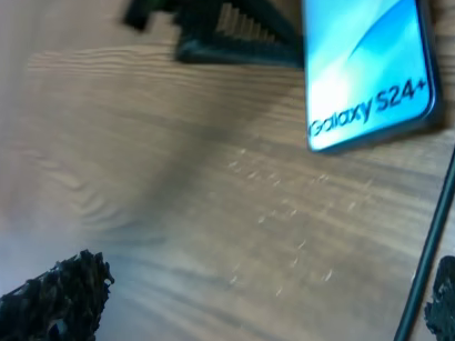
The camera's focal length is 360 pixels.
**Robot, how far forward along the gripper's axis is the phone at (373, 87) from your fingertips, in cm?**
8.6 cm

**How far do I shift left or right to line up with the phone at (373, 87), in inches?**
1.8 in to the right

